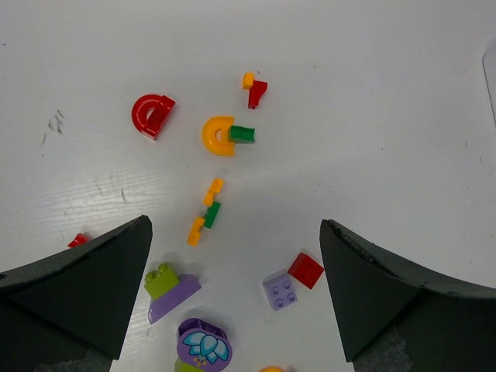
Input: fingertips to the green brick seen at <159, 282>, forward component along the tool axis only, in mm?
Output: about 43 millimeters
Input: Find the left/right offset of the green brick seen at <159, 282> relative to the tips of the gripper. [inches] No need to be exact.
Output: left by 3 inches
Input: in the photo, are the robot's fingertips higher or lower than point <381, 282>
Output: higher
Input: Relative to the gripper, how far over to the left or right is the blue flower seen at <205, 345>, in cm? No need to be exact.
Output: left by 4 centimeters
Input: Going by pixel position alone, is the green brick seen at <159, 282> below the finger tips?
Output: yes
